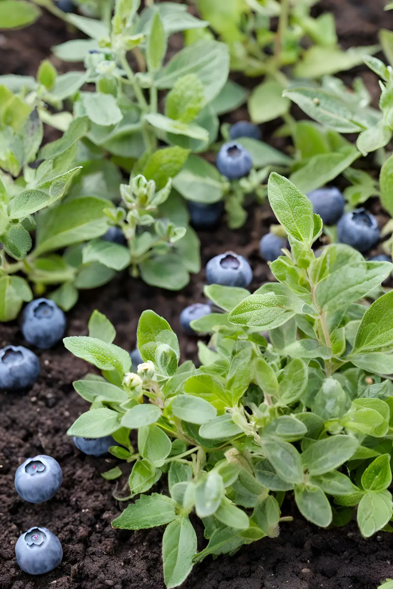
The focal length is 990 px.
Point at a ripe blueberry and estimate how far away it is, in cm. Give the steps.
Pixel: (38, 479)
Edges: (21, 496), (56, 460)
Size in the image = √((56 - 21)² + (496 - 460)²) = 50 px
Real size ≈ 1.5 cm
Depth = focal length · real size / size in the image = 990 · 1.5 / 50 = 29.7 cm
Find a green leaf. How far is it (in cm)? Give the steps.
Pixel: (324, 108)
Edges: (286, 89), (362, 129)
Size in the image = √((362 - 286)² + (129 - 89)²) = 86 px
Real size ≈ 2.9 cm
Depth = focal length · real size / size in the image = 990 · 2.9 / 86 = 33.4 cm
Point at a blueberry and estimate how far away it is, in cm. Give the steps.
Pixel: (43, 323)
Edges: (41, 299), (45, 349)
Size in the image = √((45 - 41)² + (349 - 299)²) = 50 px
Real size ≈ 1.7 cm
Depth = focal length · real size / size in the image = 990 · 1.7 / 50 = 33.7 cm
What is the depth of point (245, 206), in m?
0.383
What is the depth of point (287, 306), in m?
0.279
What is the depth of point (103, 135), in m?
0.349
